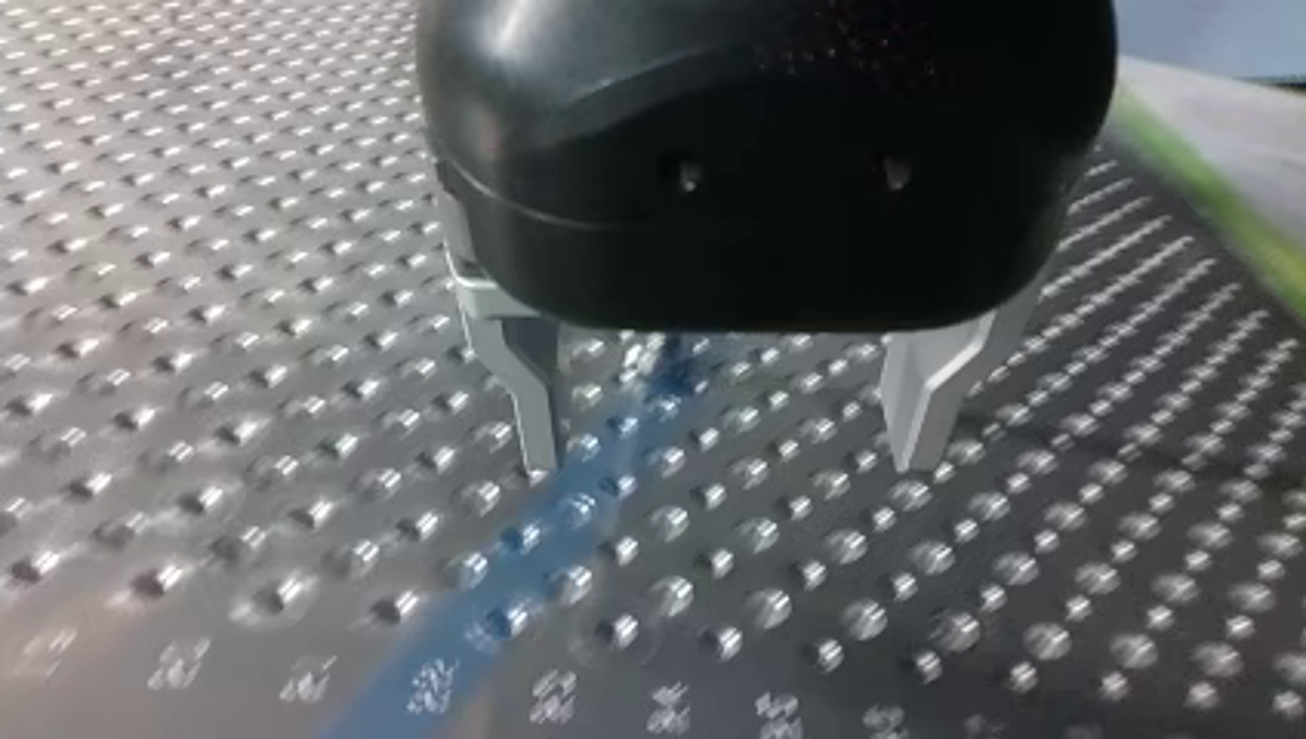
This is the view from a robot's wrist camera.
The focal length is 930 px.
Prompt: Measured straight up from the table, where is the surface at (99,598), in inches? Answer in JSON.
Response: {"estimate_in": 0.0}

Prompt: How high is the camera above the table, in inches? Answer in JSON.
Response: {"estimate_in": 5.4}

